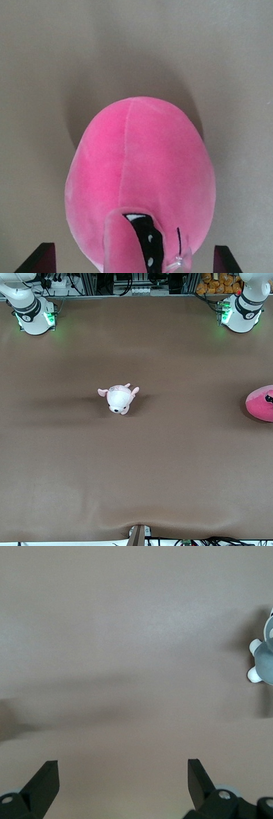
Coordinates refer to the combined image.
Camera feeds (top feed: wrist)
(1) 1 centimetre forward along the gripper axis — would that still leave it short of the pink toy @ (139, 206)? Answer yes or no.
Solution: yes
